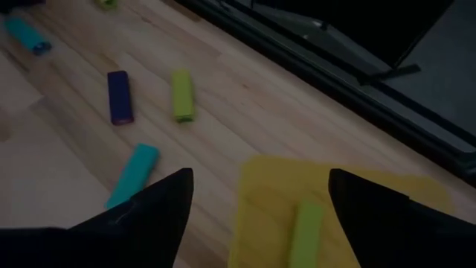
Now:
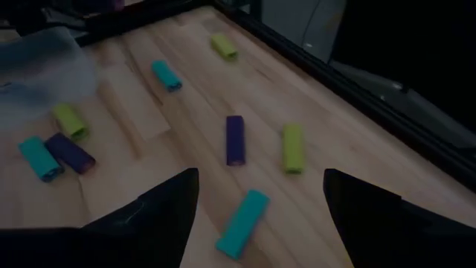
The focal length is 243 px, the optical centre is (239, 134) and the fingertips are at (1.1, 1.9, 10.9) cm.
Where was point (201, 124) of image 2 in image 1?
[80, 86]
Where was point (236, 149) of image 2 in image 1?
[123, 107]
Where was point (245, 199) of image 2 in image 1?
[134, 155]
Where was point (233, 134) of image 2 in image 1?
[117, 91]
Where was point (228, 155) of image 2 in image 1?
[113, 114]
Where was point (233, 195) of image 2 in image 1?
[123, 153]
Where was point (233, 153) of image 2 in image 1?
[119, 112]
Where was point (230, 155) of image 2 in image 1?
[116, 114]
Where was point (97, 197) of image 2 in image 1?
out of view
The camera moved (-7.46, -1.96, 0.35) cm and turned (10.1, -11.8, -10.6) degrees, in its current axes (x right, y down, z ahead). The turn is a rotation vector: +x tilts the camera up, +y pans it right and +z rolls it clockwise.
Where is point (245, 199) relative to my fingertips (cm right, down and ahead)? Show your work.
Same point in image 1: (134, 155)
Lens distortion: small
Corrected for the turn = (134, 155) rotated by (-10.1, 11.8, 10.6) degrees = (182, 182)
Shift in x = 182 - 245 = -63 px
Pixels from centre = 182 - 239 = -57 px
Depth = (focal length * move right - pixels from centre * move ahead) / shift = (243 * (-7.46) - (-57) * 0.35) / (-63) = (-1812.78 - (-19.95)) / (-63) = -1792.83 / (-63) = 28.5 cm
Right of the camera = (x - centre x) * depth / focal length = (245 - 239) * 28.5 / 243 = 0.7 cm
Down from the camera = (y - centre y) * depth / focal length = (199 - 134) * 28.5 / 243 = 7.6 cm
Offset = (right, down, depth) - fingertips = (0.7, 7.6, 28.5) - (1.1, 1.9, 10.9) = (-0.4, 5.7, 17.6) cm
Is that point where the fingertips would close? no
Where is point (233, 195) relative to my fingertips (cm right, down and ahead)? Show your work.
Same point in image 1: (123, 153)
Lens distortion: small
Corrected for the turn = (123, 153) rotated by (-10.1, 11.8, 10.6) degrees = (173, 178)
Shift in x = 173 - 233 = -60 px
Pixels from centre = 173 - 239 = -66 px
Depth = (focal length * move right - pixels from centre * move ahead) / shift = (243 * (-7.46) - (-66) * 0.35) / (-60) = (-1812.78 - (-23.1)) / (-60) = -1789.68 / (-60) = 29.8 cm
Right of the camera = (x - centre x) * depth / focal length = (233 - 239) * 29.8 / 243 = -0.7 cm
Down from the camera = (y - centre y) * depth / focal length = (195 - 134) * 29.8 / 243 = 7.5 cm
Offset = (right, down, depth) - fingertips = (-0.7, 7.5, 29.8) - (1.1, 1.9, 10.9) = (-1.8, 5.6, 18.9) cm
Is that point where the fingertips would close? no
